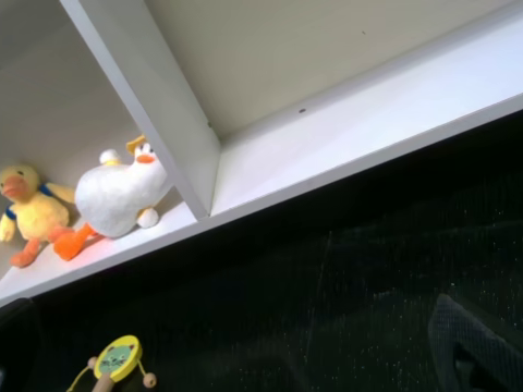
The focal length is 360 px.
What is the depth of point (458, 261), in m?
0.269
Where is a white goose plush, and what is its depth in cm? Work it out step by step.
Location: (120, 190)
Opposite edges: (93, 169), (120, 235)
Size in pixels = sqrt((120 - 93)^2 + (235 - 169)^2) = 71 px
Real size ≈ 7.5 cm
Distance from the camera = focal length * real size / size in pixels = 360 * 7.5 / 71 = 38.0 cm
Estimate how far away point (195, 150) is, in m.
0.368
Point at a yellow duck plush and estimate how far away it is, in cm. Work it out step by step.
Location: (35, 212)
Opposite edges: (34, 170), (37, 254)
Size in pixels = sqrt((37 - 34)^2 + (254 - 170)^2) = 84 px
Real size ≈ 11.6 cm
Distance from the camera = focal length * real size / size in pixels = 360 * 11.6 / 84 = 49.7 cm
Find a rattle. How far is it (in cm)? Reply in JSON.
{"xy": [118, 360], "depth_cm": 35.1}
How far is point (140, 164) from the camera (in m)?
0.353
